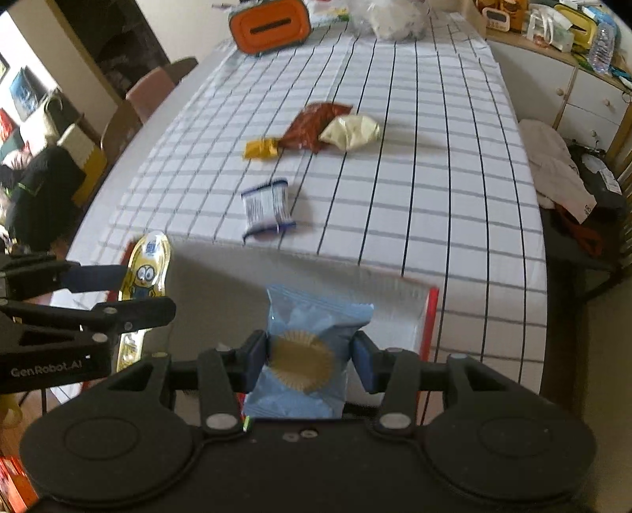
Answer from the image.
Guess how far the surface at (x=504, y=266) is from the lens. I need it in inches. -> 10.6 inches
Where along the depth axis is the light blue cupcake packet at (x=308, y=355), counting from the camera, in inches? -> 5.0 inches
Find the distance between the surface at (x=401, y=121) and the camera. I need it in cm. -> 38.9 centimetres
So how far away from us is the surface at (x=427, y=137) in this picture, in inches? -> 14.4 inches
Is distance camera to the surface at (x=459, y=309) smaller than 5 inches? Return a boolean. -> false
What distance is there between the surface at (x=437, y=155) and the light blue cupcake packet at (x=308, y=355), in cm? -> 34.1 centimetres
